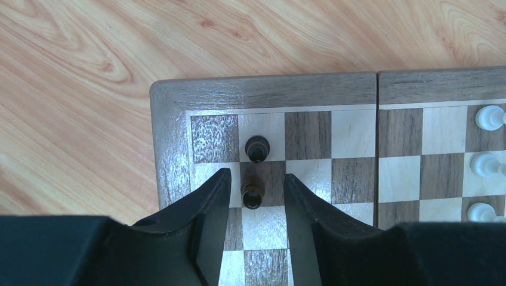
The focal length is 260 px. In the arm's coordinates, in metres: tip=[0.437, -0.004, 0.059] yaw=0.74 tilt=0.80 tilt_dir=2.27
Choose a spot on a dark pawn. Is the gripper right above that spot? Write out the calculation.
Dark pawn: at (257, 144)
Spot straight below the gripper: (255, 172)
Error right in the image ≈ 0.001 m
Error up in the image ≈ 0.018 m
Image right, in the arm's axes = (cos(yaw), sin(yaw)) = (cos(0.74), sin(0.74)) = (0.738, 0.674)
Image up, in the arm's axes = (-sin(yaw), cos(yaw)) = (-0.674, 0.738)
Move = error right * image right + error up * image up = 0.001 * (0.738, 0.674) + 0.018 * (-0.674, 0.738) = (-0.011, 0.014) m
Goal = tip + move = (0.437, -0.004) + (-0.011, 0.014) = (0.426, 0.010) m
Length of the move = sqrt((-0.011)^2 + 0.014^2) = 0.018 m
Lined up (within 0.02 m)? 0.018 < 0.02, so yes
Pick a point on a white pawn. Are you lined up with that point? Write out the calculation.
White pawn: at (490, 115)
Spot straight below the gripper: (255, 172)
Error right in the image ≈ 0.145 m
Error up in the image ≈ 0.038 m
Image right, in the arm's axes = (cos(yaw), sin(yaw)) = (cos(0.74), sin(0.74)) = (0.738, 0.674)
Image up, in the arm's axes = (-sin(yaw), cos(yaw)) = (-0.674, 0.738)
Move = error right * image right + error up * image up = 0.145 * (0.738, 0.674) + 0.038 * (-0.674, 0.738) = (0.081, 0.126) m
Goal = tip + move = (0.437, -0.004) + (0.081, 0.126) = (0.518, 0.122) m
Length of the move = sqrt(0.081^2 + 0.126^2) = 0.150 m
Lined up (within 0.02 m)? 0.150 >= 0.02, so no
